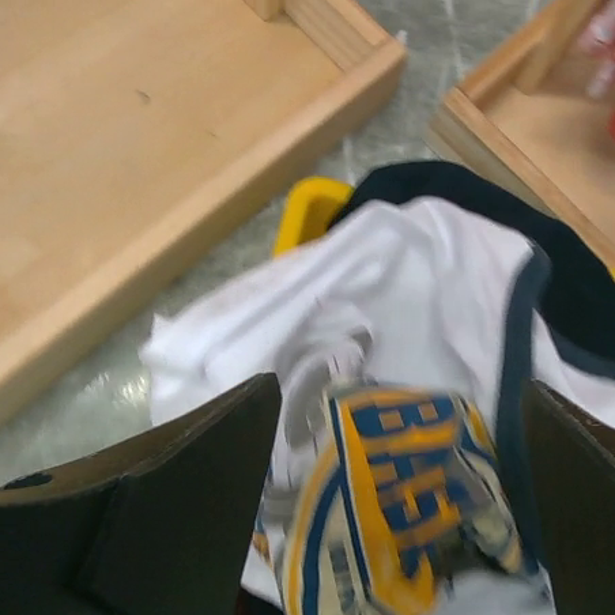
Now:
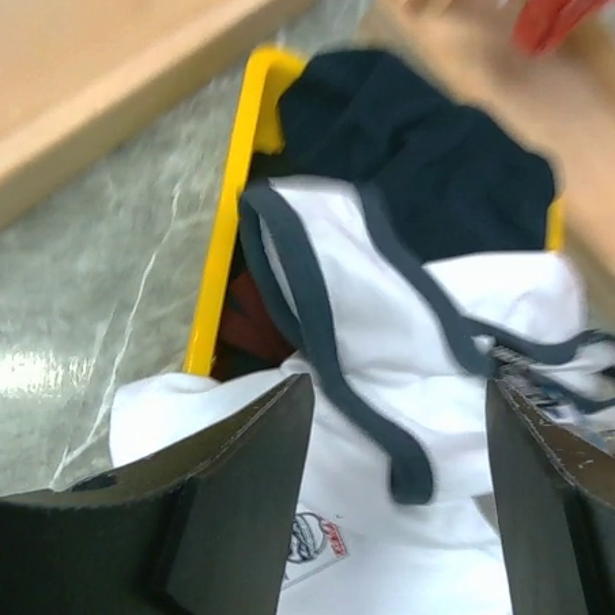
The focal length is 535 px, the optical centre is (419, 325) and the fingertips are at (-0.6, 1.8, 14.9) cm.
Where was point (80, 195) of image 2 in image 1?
[137, 332]
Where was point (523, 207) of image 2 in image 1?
[602, 334]
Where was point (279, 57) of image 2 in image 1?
[321, 189]
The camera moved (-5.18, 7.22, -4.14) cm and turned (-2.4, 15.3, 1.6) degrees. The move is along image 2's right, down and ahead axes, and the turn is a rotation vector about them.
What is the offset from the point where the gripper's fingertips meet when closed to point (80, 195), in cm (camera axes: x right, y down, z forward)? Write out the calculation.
Same point in image 1: (137, 332)
Lens distortion: small
Corrected for the turn = (137, 332) rotated by (2.4, -15.3, -1.6) degrees = (-81, 320)
Disparity in x = -81 - 80 = -161 px
Pixels from centre = -81 - 419 = -500 px
Depth = (focal length · move right - pixels from centre · move ahead) / disparity = (535 · (-5.18) - (-500) · (-4.14)) / (-161) = (-2771.3 - 2070) / (-161) = -4841.3 / (-161) = 30.1 cm
Right of the camera ≈ -19.4 cm
Down from the camera ≈ -7.5 cm
Offset = (right, down, depth) - fingertips = (-19.4, -7.5, 30.1) - (-0.6, 1.8, 14.9) = (-18.8, -9.3, 15.2) cm
Is that point where the fingertips would close? no
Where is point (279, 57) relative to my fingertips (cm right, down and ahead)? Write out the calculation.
Same point in image 1: (321, 189)
Lens distortion: small
Corrected for the turn = (321, 189) rotated by (2.4, -15.3, -1.6) degrees = (155, 156)
Disparity in x = 155 - 279 = -124 px
Pixels from centre = 155 - 419 = -264 px
Depth = (focal length · move right - pixels from centre · move ahead) / disparity = (535 · (-5.18) - (-264) · (-4.14)) / (-124) = (-2771.3 - 1092.96) / (-124) = -3864.26 / (-124) = 31.2 cm
Right of the camera ≈ -8.3 cm
Down from the camera ≈ -15.9 cm
Offset = (right, down, depth) - fingertips = (-8.3, -15.9, 31.2) - (-0.6, 1.8, 14.9) = (-7.7, -17.7, 16.3) cm
Is that point where the fingertips would close? no
